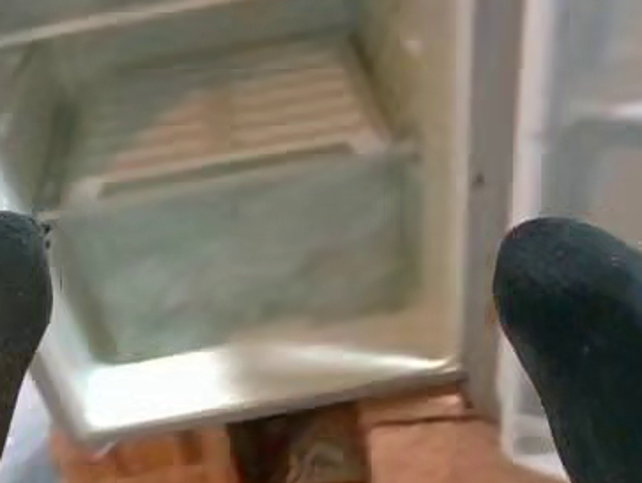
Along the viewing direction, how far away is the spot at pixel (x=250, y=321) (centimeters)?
around 81.8 centimeters

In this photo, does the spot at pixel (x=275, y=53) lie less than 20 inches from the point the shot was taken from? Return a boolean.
false

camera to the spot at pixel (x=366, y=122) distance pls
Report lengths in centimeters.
around 69.8 centimeters

